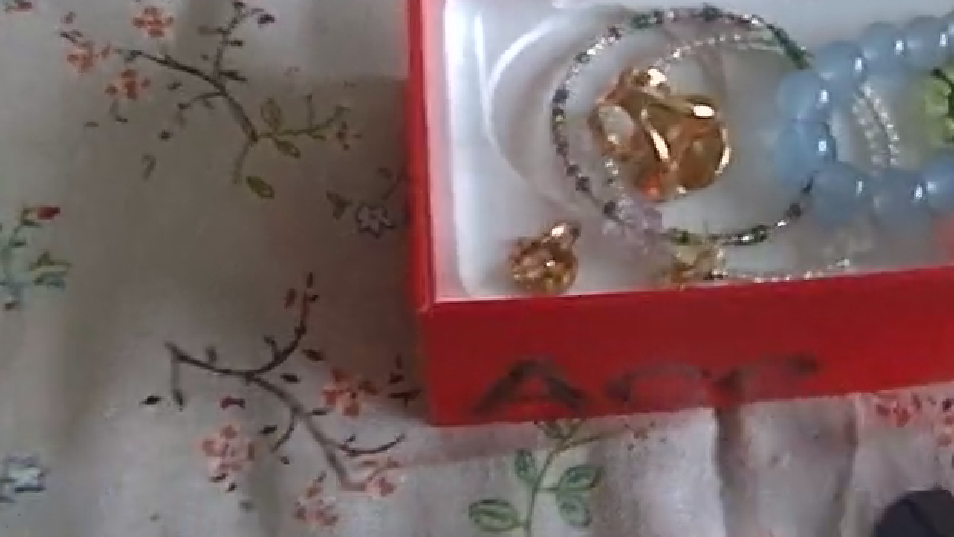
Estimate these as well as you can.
### Judging by the image, which way, down or up, should the gold openwork ornament go to reach the shallow red box @ column 832, row 332?
Down.

### To bring the shallow red box @ column 832, row 332 to the gold openwork ornament, is the motion to the right or to the left in the image?
Left.

### Is the 1 centimetre opening of the gripper too small for the gold openwork ornament?
Yes.

